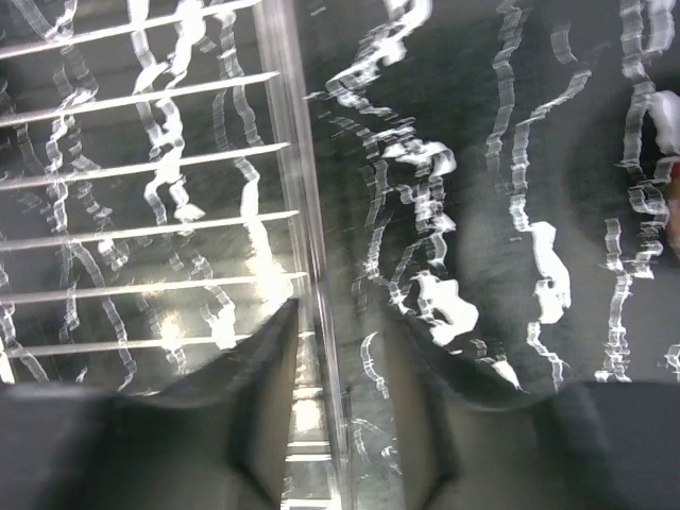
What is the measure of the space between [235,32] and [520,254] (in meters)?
0.177

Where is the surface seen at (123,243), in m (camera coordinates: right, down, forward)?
(-0.127, -0.009, 0.238)

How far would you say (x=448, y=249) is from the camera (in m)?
0.209

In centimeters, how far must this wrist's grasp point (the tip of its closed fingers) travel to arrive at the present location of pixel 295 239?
8.1

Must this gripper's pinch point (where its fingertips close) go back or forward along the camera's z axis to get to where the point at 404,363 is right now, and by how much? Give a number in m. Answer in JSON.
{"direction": "back", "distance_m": 0.051}

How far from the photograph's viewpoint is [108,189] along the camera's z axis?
23.1 centimetres

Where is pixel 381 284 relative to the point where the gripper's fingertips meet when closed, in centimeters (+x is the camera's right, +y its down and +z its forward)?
(2.2, -0.6, 7.0)

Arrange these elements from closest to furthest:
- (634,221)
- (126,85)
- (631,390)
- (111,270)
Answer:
(631,390) → (634,221) → (126,85) → (111,270)

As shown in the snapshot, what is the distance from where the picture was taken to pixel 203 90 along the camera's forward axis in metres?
0.210

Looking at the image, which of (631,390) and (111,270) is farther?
(111,270)

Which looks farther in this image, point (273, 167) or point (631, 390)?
point (273, 167)

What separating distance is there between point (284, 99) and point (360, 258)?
3.48 inches

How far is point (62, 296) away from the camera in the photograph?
254mm

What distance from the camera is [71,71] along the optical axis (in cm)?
21.8

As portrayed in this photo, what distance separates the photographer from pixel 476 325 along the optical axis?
0.712 feet

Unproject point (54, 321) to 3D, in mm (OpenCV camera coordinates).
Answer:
(-182, 39, 259)

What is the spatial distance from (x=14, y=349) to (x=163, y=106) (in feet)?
0.630

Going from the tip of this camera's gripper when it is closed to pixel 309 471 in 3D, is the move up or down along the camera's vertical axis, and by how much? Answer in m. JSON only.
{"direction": "down", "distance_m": 0.111}

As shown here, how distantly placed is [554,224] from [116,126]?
231mm

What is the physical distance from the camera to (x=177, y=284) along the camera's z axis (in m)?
0.239

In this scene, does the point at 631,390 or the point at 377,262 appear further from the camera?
the point at 377,262

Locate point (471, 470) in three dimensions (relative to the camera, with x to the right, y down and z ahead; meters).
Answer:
(0.017, 0.029, 0.056)

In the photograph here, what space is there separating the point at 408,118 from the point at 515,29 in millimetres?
59

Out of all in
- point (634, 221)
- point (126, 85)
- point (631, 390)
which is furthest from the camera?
point (126, 85)

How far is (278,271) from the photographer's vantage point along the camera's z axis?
0.745 feet

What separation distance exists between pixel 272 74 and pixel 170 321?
15.0 centimetres

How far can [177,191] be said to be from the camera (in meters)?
0.225
